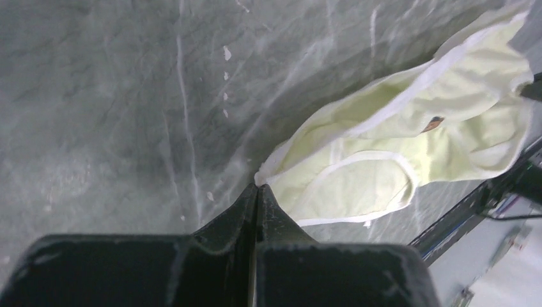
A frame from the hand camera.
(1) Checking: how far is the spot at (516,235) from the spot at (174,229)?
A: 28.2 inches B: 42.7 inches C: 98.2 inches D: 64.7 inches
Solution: B
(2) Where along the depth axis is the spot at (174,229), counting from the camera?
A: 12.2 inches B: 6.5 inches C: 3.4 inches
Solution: B
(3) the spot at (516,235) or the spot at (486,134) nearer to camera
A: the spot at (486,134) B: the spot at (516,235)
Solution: A
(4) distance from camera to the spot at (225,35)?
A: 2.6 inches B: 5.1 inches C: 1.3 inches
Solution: B
